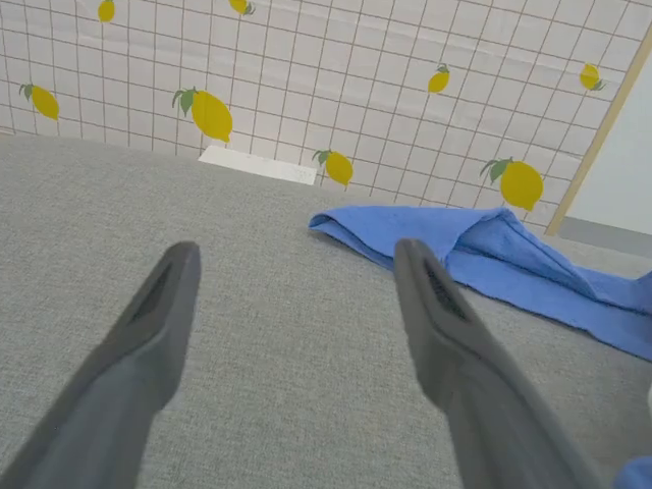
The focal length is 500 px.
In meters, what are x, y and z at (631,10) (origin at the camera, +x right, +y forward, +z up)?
(0.473, 0.783, 0.364)

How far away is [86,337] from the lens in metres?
0.240

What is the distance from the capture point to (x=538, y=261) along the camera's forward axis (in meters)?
0.368

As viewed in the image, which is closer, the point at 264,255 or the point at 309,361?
the point at 309,361

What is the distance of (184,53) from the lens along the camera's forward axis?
0.858 m

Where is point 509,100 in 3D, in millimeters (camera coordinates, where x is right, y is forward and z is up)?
(315, 871, 250)

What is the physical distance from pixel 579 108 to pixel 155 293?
0.939m

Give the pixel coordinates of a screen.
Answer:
(288, 24)

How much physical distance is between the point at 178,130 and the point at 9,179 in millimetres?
619

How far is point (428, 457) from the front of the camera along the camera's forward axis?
228mm

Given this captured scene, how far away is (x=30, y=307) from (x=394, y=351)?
0.196 meters

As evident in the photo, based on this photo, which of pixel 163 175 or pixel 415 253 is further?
pixel 163 175

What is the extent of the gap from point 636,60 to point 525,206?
0.975 feet

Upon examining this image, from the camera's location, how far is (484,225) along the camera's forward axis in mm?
379

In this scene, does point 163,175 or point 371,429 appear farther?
point 163,175

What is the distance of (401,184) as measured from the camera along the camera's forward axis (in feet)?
3.196

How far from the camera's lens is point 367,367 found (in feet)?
0.862

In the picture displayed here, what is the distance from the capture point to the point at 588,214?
117.8 centimetres
